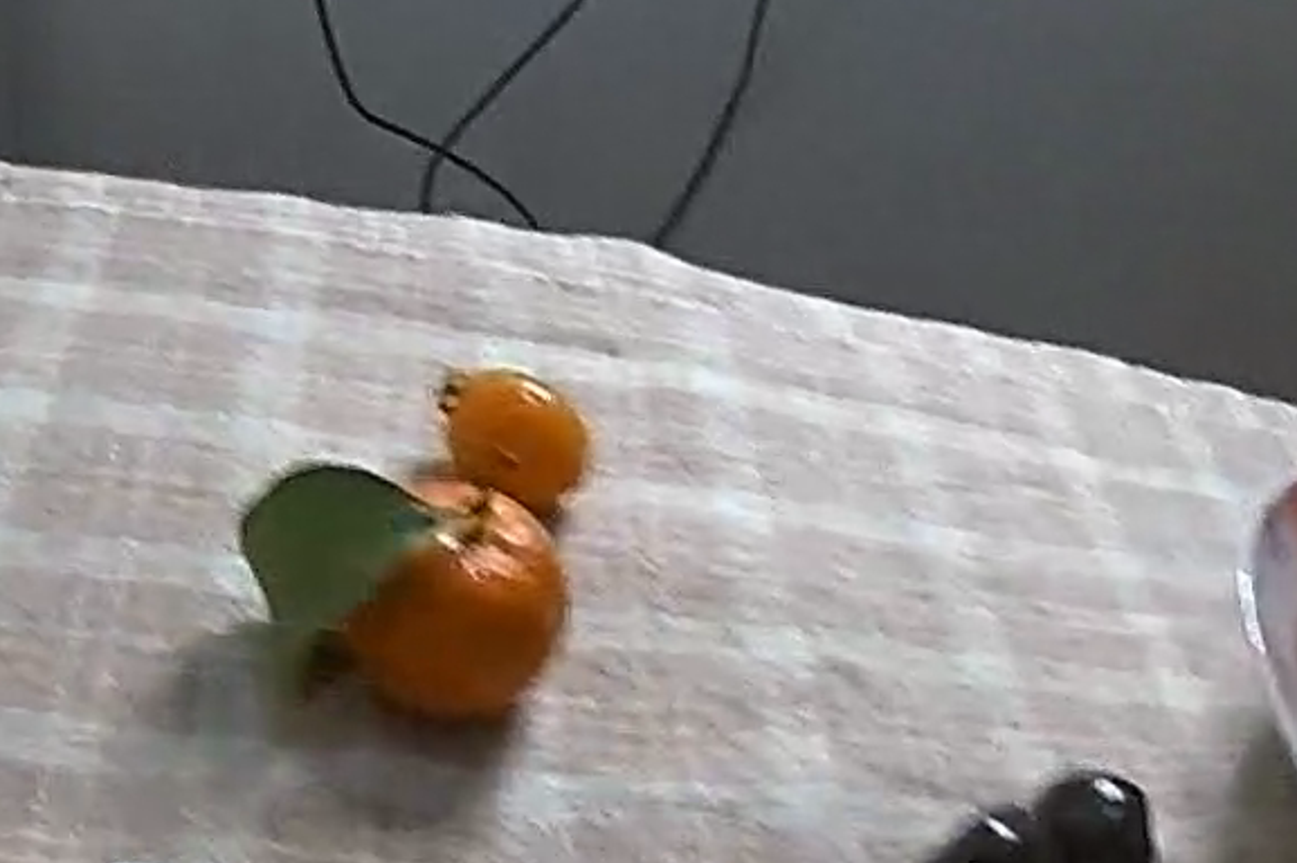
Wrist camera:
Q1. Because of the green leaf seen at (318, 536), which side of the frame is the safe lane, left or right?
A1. Right.

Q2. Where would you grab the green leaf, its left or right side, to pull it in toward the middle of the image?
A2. Right.

